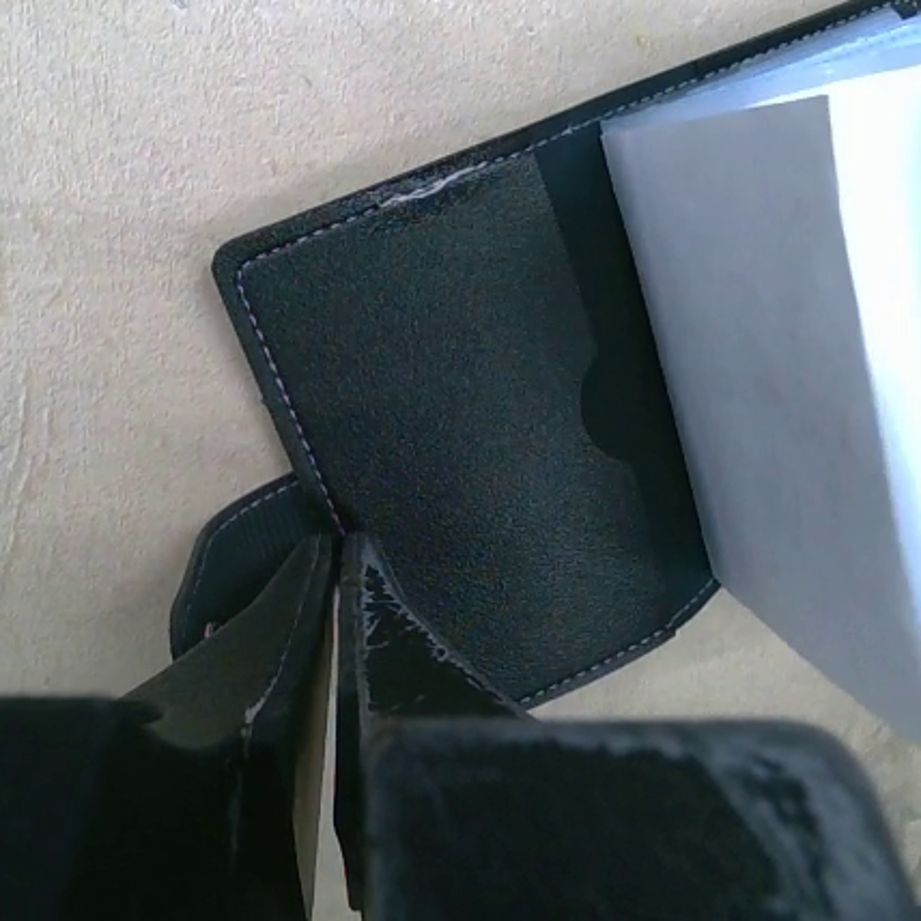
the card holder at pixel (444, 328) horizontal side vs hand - Right.
